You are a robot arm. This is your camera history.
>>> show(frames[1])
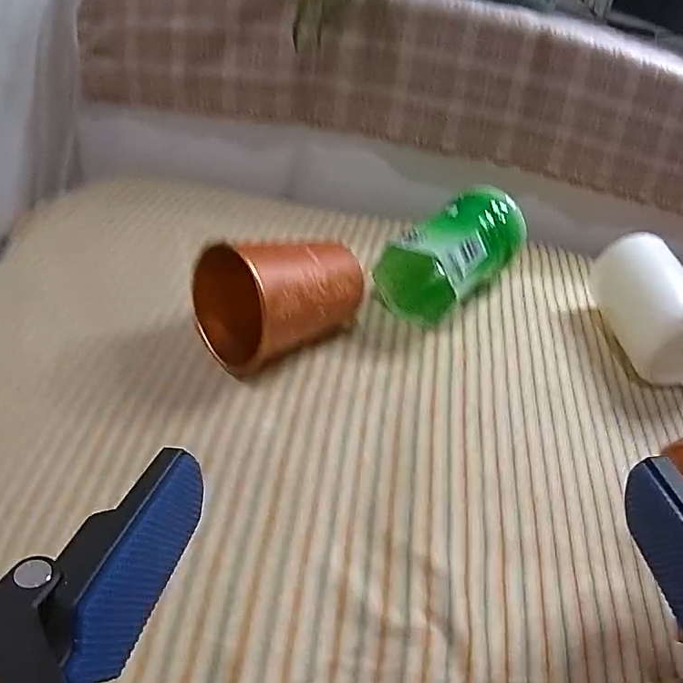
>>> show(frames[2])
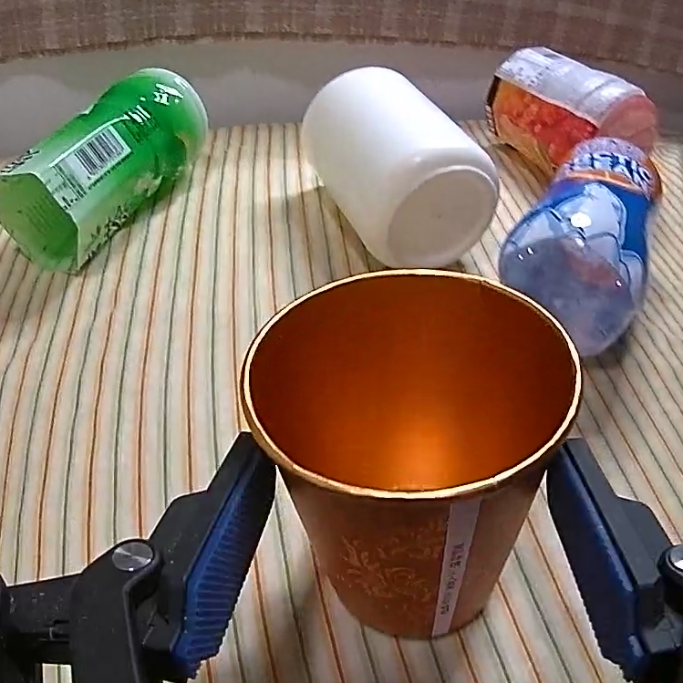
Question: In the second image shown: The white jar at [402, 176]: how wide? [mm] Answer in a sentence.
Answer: To grasp the white jar at [402, 176], the gripper must open about 68mm.

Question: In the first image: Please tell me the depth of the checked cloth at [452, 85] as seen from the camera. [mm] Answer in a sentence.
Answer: The range from the camera to the checked cloth at [452, 85] is 440mm.

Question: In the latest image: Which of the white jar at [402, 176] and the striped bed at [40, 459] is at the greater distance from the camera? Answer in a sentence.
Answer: Out of the white jar at [402, 176] and the striped bed at [40, 459], the one further from the camera is the white jar.

